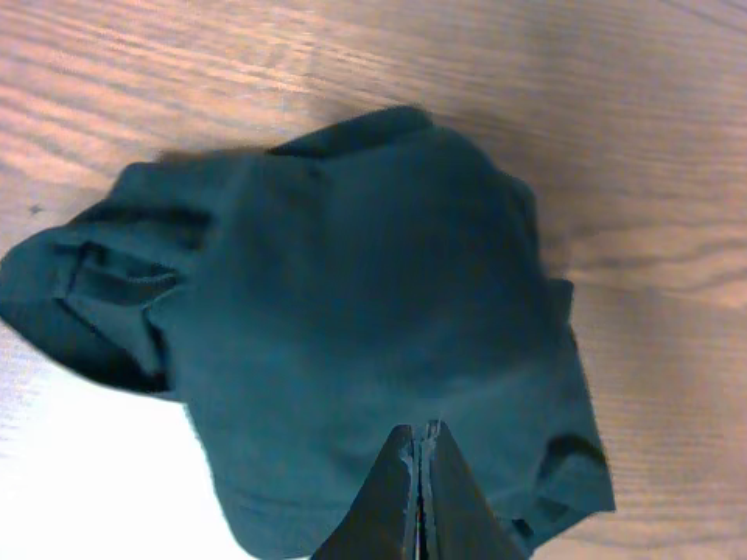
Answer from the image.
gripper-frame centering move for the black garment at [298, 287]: 5.2 centimeters to the left, 2.0 centimeters down
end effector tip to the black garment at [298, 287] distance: 13.1 centimeters
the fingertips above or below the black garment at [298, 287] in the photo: below
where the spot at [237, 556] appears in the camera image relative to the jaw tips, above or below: below
